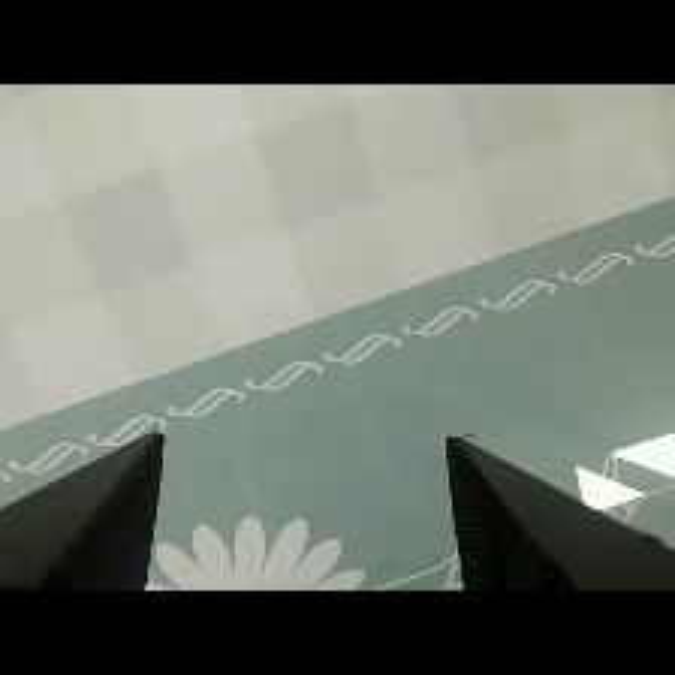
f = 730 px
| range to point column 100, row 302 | 293 millimetres |
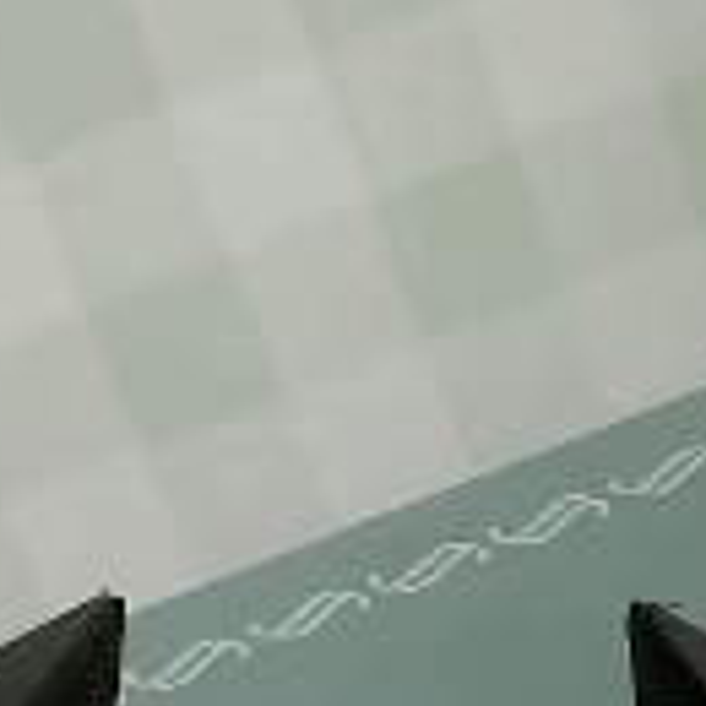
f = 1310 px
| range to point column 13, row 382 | 341 millimetres |
